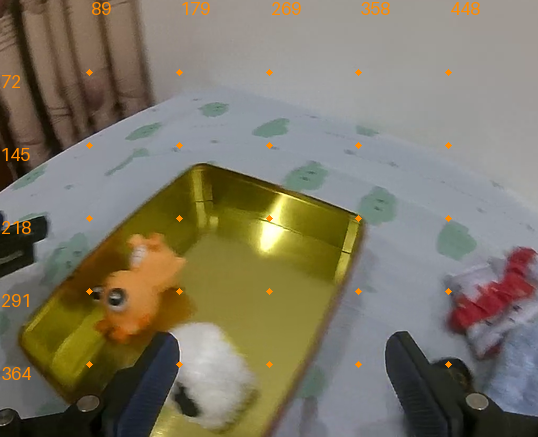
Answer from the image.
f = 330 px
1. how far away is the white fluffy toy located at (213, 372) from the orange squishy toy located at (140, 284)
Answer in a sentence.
The 3D distance between the orange squishy toy located at (140, 284) and the white fluffy toy located at (213, 372) comes to 8.4 cm.
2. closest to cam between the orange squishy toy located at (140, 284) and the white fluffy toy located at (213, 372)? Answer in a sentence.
The nearer to the camera, of the orange squishy toy located at (140, 284) and the white fluffy toy located at (213, 372), is the white fluffy toy.
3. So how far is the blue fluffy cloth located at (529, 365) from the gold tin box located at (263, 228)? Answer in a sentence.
Between the blue fluffy cloth located at (529, 365) and the gold tin box located at (263, 228), the distance is 26.2 cm.
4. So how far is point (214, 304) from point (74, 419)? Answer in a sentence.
A string stretched from point (214, 304) to point (74, 419) would measure 20.2 cm.
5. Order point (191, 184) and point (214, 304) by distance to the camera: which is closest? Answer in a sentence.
Checking point (191, 184) against point (214, 304), the one with less depth is point (214, 304).
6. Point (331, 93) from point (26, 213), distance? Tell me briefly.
The 3D distance between point (331, 93) and point (26, 213) comes to 47.9 cm.
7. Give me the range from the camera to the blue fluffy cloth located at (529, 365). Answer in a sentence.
The range from the camera to the blue fluffy cloth located at (529, 365) is 15.0 cm.
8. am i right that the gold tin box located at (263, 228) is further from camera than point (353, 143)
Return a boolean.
false
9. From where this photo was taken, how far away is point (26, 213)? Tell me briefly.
The camera's distance to point (26, 213) comes out to 33.4 cm.
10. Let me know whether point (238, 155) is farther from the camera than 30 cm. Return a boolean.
true
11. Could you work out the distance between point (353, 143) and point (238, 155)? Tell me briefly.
The distance separating point (353, 143) and point (238, 155) is roughly 16.4 cm.
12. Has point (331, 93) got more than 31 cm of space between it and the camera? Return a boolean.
true
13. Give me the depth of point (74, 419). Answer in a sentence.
As far as I can tell, point (74, 419) is 5.7 cm from the camera.
